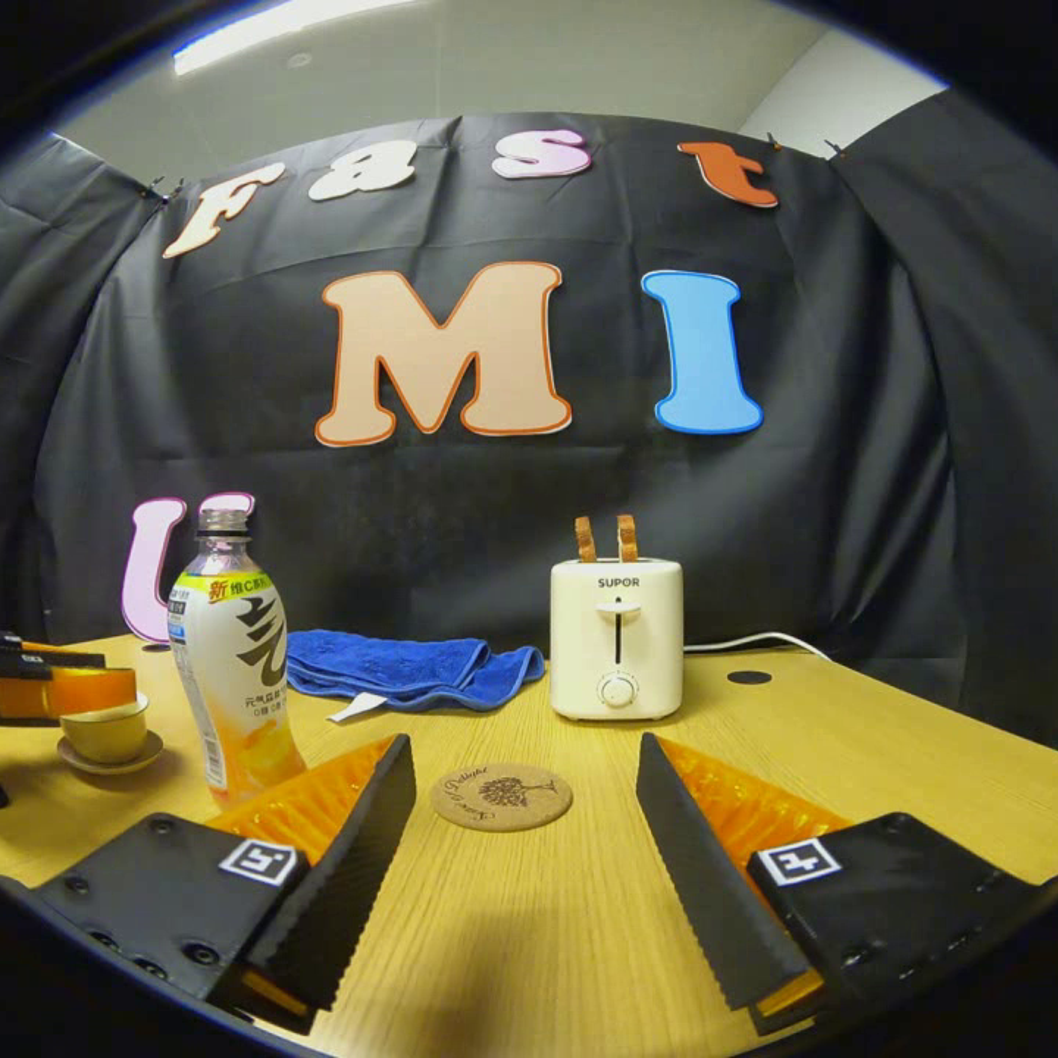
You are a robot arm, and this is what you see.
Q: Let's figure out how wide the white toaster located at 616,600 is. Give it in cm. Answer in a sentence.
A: For the white toaster located at 616,600, the width is 13.2 cm.
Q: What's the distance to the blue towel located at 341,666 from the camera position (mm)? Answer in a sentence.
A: The depth of the blue towel located at 341,666 is 588 mm.
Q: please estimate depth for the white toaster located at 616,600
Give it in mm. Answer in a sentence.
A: The white toaster located at 616,600 is at a depth of 440 mm.
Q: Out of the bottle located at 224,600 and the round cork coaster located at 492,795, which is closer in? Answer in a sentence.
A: From the camera's viewpoint, the closer of the bottle located at 224,600 and the round cork coaster located at 492,795 is the bottle.
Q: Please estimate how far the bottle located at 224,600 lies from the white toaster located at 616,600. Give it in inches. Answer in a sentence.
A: The segment joining the bottle located at 224,600 and the white toaster located at 616,600 has a length of 13.2 in.
